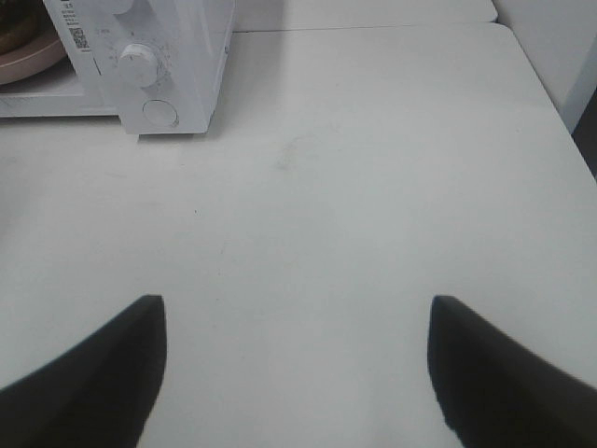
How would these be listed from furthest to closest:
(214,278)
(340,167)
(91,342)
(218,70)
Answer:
1. (218,70)
2. (340,167)
3. (214,278)
4. (91,342)

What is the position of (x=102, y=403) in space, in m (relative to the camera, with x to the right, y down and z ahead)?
(-0.034, 0.034, 0.082)

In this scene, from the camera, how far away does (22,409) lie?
2.66 inches

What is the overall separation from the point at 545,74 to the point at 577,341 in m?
0.366

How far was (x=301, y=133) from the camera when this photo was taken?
54.3 cm

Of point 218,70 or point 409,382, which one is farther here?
point 218,70

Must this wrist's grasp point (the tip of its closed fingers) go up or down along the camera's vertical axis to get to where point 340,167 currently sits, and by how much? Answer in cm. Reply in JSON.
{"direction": "up", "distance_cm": 7.4}

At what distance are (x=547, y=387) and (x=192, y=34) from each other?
1.502 feet

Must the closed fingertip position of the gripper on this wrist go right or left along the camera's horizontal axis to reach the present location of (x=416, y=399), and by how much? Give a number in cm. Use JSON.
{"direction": "right", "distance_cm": 8.5}

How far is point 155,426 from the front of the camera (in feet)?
1.104

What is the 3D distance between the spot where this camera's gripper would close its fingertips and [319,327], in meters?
0.269

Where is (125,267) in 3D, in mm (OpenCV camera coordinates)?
(-158, 56, 429)

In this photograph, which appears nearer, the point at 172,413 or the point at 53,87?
the point at 172,413

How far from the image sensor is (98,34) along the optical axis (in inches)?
17.10

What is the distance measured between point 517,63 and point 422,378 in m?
0.461

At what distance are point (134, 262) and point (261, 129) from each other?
0.215m

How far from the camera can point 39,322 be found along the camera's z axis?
0.396 metres

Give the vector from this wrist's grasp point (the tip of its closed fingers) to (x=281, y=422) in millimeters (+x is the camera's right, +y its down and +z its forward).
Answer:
(-12, 122, 213)

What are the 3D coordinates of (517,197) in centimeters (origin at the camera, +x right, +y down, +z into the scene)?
(21.6, -0.9, 46.3)

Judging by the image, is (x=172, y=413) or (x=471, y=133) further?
(x=471, y=133)

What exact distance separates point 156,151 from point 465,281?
356 millimetres

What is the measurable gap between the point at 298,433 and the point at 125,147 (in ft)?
1.213

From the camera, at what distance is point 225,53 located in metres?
0.608

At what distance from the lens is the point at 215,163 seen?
51.5 centimetres

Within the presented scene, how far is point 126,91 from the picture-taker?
48.2 cm

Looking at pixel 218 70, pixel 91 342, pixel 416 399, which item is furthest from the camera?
pixel 218 70

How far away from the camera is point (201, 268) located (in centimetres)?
42.4
